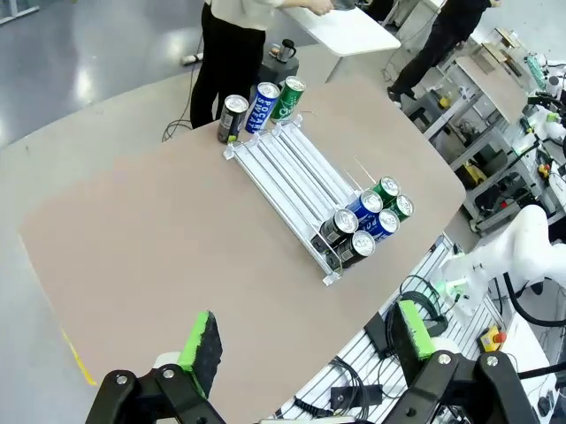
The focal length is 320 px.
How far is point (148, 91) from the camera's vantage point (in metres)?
1.858

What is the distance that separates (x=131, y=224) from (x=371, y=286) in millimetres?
538

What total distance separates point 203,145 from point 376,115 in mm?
599

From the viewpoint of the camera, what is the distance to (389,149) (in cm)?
94.3

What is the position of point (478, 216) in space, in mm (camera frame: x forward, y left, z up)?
(2391, -1685, -12)

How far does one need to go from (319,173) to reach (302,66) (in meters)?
2.166

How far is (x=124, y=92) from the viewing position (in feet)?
5.883

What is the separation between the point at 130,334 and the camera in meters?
0.495

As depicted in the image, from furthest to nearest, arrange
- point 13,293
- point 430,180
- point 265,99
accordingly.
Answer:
point 13,293
point 430,180
point 265,99

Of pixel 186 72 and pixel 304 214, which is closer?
pixel 304 214

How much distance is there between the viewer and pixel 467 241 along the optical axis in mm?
2357

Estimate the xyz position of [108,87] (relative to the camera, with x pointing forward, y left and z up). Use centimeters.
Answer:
(176.6, 113.7, 83.5)

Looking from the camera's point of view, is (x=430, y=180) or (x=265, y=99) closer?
(x=265, y=99)

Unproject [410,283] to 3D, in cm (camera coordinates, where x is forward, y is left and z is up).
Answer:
(93.6, -40.4, -21.6)

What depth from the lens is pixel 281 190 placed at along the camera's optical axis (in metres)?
0.729

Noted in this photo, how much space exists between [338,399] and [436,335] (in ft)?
1.171

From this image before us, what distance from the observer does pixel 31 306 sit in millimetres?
1103

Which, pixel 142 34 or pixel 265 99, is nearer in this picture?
pixel 265 99

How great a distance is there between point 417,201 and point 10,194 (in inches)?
74.30

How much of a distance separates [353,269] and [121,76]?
6.549 feet

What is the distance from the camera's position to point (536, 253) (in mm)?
644

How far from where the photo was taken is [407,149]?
0.982 m

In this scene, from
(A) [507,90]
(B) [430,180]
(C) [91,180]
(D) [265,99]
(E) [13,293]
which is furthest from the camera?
(A) [507,90]
